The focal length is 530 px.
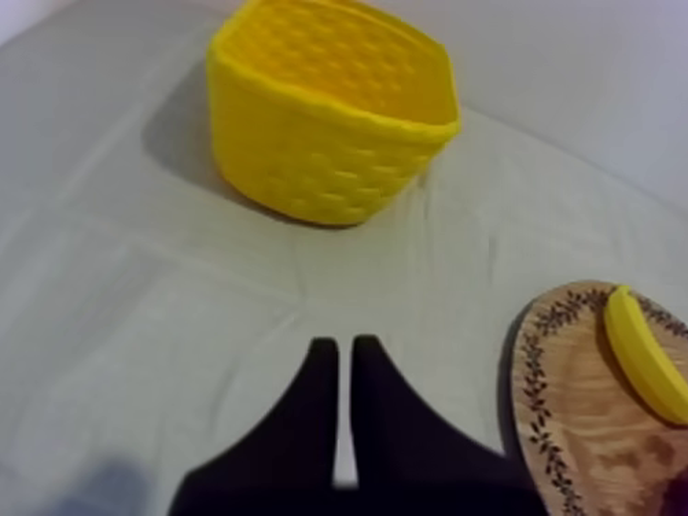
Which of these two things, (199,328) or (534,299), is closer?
(199,328)

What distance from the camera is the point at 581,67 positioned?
62.6cm

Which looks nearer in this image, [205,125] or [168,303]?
[168,303]

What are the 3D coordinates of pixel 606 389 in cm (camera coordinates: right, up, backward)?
(22.2, -11.1, -40.1)

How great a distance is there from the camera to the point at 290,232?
0.419 metres

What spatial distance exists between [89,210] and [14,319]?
11.1cm

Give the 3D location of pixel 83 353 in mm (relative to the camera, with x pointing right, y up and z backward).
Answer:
(-158, -58, -291)

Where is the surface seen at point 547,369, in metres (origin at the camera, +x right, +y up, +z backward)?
(0.158, -0.087, -0.385)

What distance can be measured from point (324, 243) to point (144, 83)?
0.267m

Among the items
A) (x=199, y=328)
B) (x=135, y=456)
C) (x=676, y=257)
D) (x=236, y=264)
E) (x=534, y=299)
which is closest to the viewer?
(x=135, y=456)

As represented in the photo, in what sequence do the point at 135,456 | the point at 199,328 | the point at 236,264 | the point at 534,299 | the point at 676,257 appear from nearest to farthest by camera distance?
the point at 135,456
the point at 199,328
the point at 236,264
the point at 534,299
the point at 676,257

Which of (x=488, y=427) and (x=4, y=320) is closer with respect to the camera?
(x=4, y=320)

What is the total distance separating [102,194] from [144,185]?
0.036 m

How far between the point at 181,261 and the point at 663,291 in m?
0.523

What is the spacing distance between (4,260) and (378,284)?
0.279m

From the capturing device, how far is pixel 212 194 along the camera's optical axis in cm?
42.0

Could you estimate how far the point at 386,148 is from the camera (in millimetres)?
360

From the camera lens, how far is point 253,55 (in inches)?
18.73

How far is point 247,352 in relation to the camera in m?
0.332

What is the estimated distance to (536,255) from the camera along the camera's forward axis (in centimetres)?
50.6

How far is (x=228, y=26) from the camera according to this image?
379mm

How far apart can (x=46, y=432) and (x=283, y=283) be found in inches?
7.74

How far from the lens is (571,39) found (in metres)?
0.604
